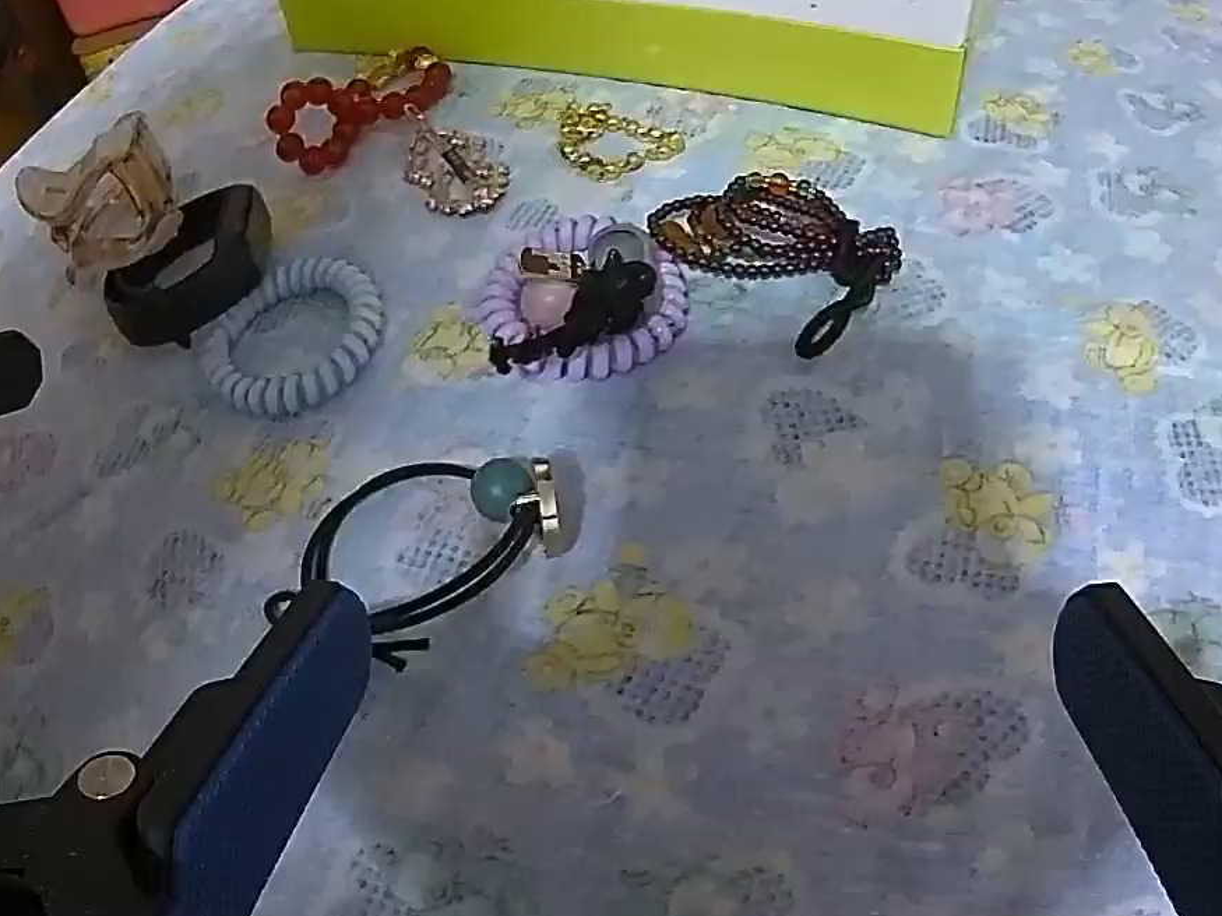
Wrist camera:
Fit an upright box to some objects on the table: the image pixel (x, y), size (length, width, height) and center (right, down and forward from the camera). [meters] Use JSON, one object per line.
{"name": "black cord bracelet", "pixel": [612, 298], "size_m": [0.041, 0.015, 0.019], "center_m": [-0.007, -0.028, 0.199]}

